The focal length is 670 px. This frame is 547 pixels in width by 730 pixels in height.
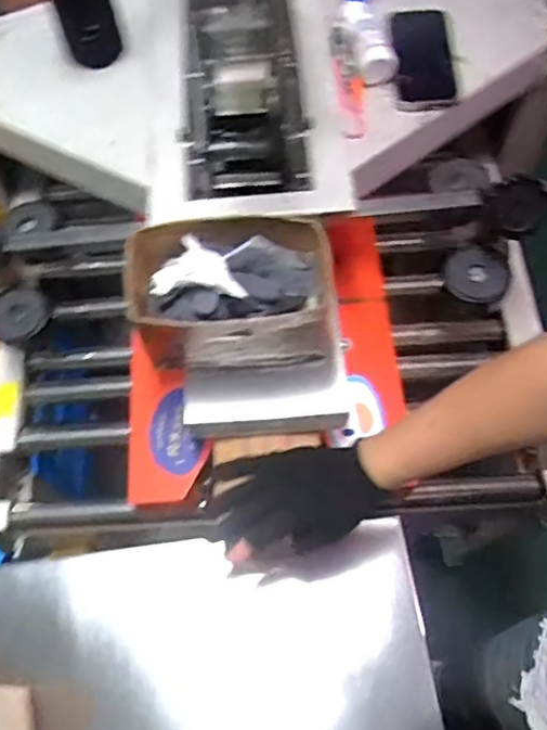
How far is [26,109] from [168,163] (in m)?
0.207

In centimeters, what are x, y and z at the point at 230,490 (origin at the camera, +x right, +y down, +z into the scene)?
(-4.4, 12.5, 67.2)

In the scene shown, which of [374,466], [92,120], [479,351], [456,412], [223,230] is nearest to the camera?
[456,412]

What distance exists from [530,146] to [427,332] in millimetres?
360

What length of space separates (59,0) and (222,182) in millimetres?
300

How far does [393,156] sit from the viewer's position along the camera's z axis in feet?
2.575

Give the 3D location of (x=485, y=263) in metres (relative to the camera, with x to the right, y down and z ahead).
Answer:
(0.252, -0.122, 0.816)

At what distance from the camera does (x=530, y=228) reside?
0.766 m

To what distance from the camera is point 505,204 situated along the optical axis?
2.432 feet

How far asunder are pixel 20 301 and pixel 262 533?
0.421 meters

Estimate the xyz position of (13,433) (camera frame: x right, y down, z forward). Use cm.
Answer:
(-33.5, 8.8, 84.9)

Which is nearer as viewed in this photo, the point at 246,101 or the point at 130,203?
the point at 246,101

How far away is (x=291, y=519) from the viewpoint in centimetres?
66.0

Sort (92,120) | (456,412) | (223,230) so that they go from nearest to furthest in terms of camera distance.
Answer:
(456,412) → (223,230) → (92,120)

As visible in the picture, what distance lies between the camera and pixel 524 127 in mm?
981

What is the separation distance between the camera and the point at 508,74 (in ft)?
2.771

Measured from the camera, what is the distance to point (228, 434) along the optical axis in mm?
701

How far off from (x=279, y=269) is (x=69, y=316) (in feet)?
1.218

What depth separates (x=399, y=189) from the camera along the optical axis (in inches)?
32.26

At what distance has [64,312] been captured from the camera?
95.1 centimetres

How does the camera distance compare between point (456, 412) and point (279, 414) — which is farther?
point (279, 414)

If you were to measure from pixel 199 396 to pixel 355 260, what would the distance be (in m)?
0.263

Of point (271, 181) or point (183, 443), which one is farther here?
point (271, 181)
